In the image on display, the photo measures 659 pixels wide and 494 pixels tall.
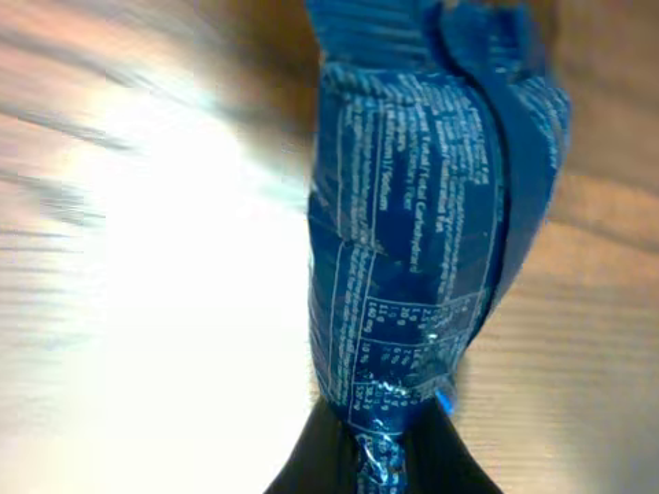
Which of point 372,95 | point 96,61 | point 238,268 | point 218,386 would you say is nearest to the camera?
point 372,95

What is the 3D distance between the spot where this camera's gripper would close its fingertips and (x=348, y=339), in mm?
32

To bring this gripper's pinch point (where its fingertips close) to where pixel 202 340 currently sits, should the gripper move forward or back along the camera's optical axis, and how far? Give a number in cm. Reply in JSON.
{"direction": "forward", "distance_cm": 3.6}

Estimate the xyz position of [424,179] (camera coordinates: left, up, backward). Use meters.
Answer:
(-0.013, 0.009, -0.060)

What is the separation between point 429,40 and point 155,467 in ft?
0.542

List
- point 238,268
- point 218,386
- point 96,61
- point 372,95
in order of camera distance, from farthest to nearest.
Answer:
point 218,386, point 238,268, point 96,61, point 372,95

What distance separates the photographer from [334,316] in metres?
0.072

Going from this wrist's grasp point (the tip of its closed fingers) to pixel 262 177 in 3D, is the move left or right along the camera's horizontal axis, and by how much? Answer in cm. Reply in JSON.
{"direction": "left", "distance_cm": 2.3}

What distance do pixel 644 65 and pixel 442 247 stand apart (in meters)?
0.071

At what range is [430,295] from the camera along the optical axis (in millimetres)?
65

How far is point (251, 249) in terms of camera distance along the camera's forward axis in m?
0.114

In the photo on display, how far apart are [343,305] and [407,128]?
0.028 metres

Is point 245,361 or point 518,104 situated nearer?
point 518,104

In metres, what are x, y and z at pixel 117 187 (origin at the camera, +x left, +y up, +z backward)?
(0.048, 0.013, -0.104)

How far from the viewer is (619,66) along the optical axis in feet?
0.298

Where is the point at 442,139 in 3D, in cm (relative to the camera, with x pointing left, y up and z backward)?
(-1.6, 1.5, -6.0)

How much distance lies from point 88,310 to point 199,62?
0.241ft

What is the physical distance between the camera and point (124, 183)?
104 mm

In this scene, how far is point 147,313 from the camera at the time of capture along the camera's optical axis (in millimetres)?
124

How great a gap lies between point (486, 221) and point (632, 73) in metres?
0.062

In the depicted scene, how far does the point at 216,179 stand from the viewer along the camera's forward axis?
0.104 meters

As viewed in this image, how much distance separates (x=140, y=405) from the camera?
0.474 feet

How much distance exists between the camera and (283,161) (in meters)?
0.102

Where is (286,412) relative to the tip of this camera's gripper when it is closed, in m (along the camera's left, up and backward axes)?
(0.022, -0.021, -0.055)

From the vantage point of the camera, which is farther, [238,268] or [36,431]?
[36,431]

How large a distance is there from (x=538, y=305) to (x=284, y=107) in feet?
0.299

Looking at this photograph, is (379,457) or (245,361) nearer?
(379,457)
